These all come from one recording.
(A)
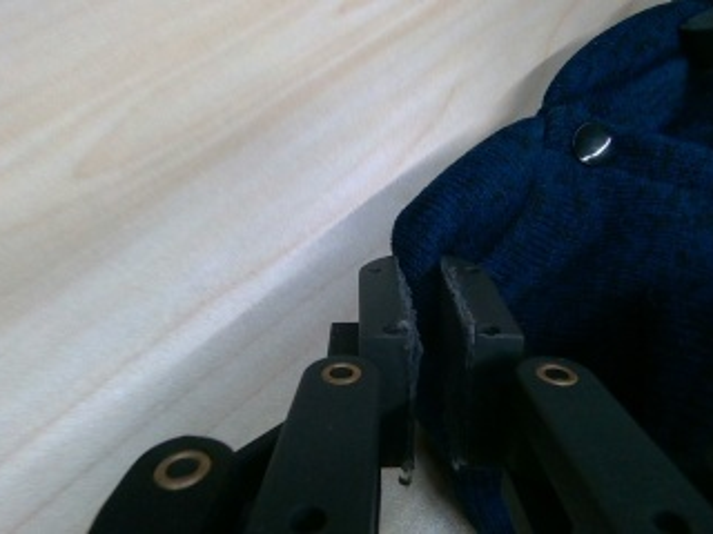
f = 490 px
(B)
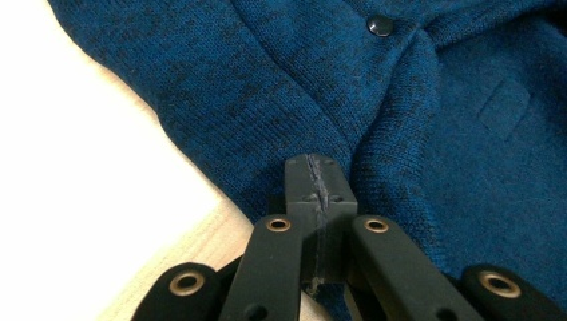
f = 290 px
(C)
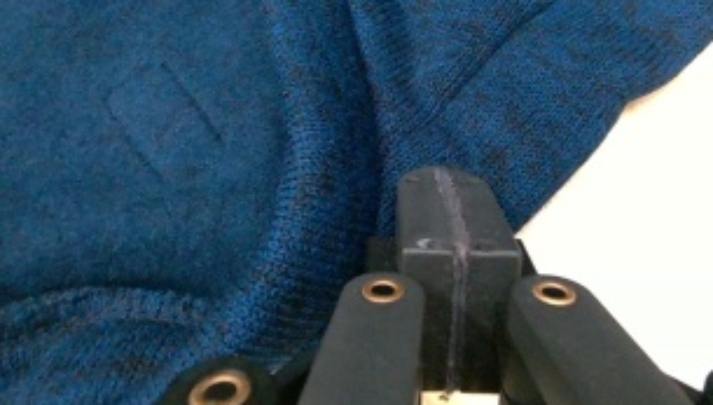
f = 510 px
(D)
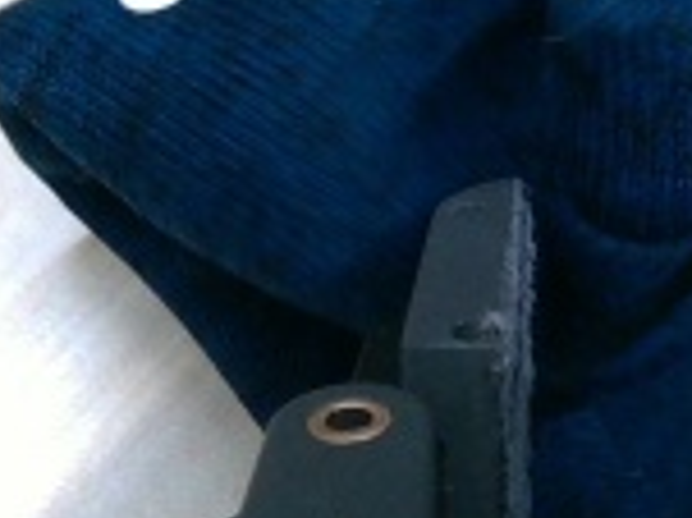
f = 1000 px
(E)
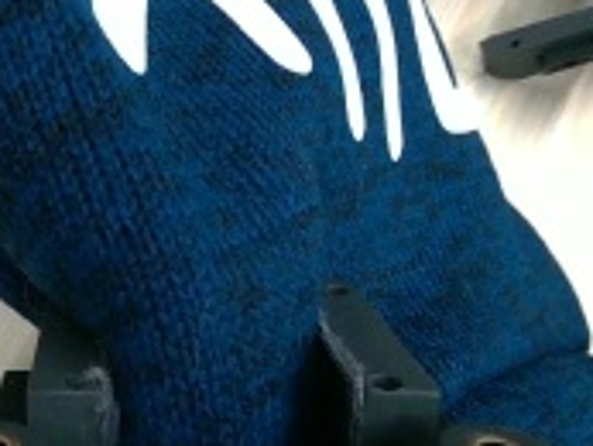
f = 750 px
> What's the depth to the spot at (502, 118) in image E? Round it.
31cm
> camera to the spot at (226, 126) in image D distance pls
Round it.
13cm
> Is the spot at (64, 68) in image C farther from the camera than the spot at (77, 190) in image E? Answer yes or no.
yes
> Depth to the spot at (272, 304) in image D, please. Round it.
14cm
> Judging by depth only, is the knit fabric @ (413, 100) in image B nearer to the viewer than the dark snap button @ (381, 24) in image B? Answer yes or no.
yes
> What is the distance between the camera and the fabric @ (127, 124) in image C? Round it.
12cm
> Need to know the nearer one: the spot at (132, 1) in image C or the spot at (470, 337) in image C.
the spot at (470, 337) in image C
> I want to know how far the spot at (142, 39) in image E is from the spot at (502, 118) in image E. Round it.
24cm
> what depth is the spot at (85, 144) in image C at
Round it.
12cm
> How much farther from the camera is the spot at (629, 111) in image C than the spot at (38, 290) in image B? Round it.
2cm
